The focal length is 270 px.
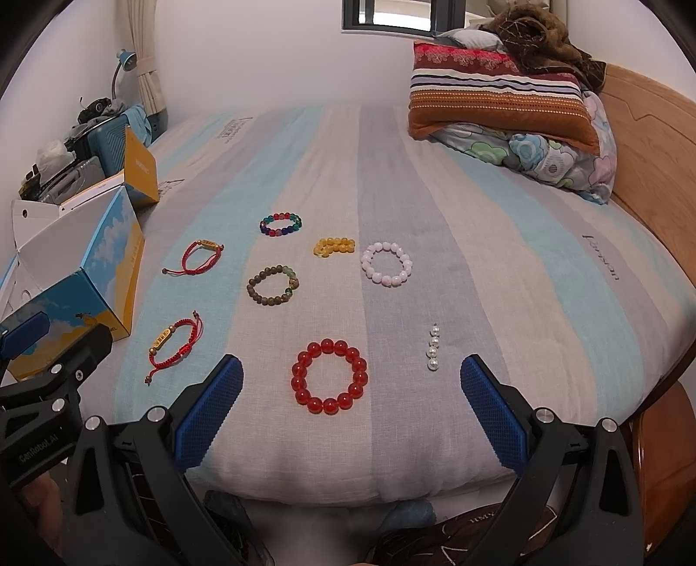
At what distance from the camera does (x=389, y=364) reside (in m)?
0.25

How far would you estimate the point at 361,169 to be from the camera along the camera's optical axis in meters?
0.60

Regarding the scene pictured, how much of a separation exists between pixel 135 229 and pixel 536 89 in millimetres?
1085

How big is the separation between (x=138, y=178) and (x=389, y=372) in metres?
0.55

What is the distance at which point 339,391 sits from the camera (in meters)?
0.23

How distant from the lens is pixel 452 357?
0.26 metres

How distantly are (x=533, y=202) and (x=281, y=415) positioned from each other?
0.67 meters

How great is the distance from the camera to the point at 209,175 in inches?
23.16

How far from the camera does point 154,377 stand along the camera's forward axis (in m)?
0.22

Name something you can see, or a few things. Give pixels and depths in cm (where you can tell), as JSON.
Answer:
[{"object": "red bead bracelet", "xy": [330, 376]}, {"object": "striped bed", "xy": [478, 227], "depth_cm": 42.3}]

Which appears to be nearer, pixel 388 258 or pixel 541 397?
pixel 541 397

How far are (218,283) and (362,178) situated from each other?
1.253 feet

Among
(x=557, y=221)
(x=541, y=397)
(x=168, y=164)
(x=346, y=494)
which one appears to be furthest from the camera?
(x=168, y=164)

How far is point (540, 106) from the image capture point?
515mm

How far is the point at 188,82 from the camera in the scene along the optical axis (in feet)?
2.85

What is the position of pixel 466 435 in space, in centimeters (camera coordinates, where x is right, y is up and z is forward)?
(10.2, -13.8, 20.1)

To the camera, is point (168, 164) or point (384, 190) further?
point (168, 164)

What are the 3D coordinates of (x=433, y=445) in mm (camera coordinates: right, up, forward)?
(70, -142, 199)
